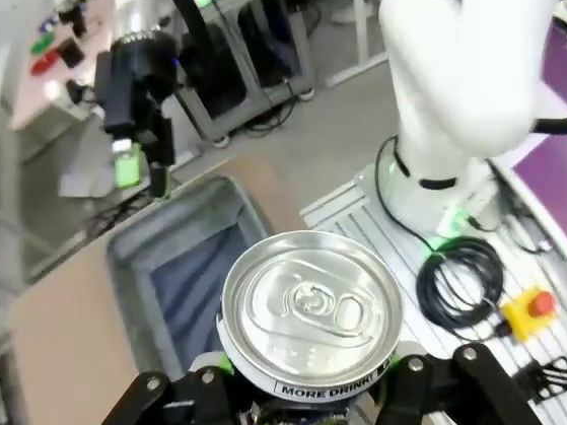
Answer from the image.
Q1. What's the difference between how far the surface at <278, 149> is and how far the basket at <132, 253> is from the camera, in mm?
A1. 1211 millimeters more distance.

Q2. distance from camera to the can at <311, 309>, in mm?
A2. 108 millimeters from the camera.

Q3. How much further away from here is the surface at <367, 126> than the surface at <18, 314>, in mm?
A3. I'd say 1125 millimeters.

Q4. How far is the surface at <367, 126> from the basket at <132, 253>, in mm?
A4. approx 1408 millimeters

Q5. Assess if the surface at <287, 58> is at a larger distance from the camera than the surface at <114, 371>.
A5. Yep

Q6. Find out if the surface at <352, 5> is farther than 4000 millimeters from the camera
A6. Nope

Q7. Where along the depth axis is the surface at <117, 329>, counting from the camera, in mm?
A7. About 515 millimeters.

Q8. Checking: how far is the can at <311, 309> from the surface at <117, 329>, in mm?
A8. Approximately 511 millimeters.

